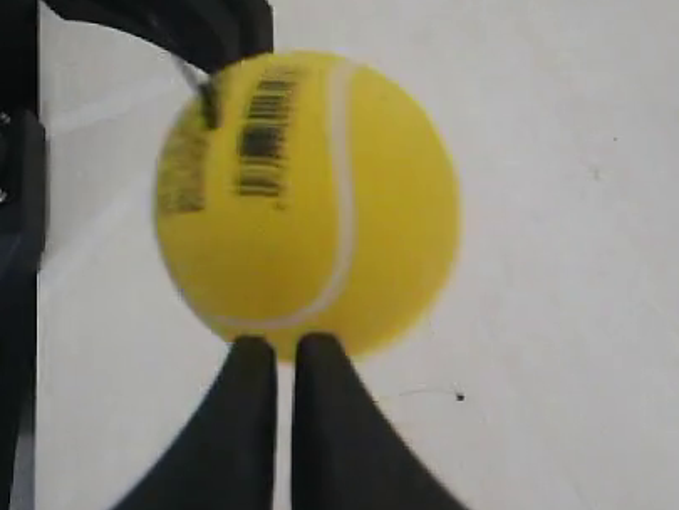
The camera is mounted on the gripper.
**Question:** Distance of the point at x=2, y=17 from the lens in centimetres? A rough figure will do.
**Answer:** Roughly 63 centimeters

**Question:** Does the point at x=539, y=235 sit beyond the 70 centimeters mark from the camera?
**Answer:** Nope

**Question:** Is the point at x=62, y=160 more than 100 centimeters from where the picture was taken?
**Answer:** Nope

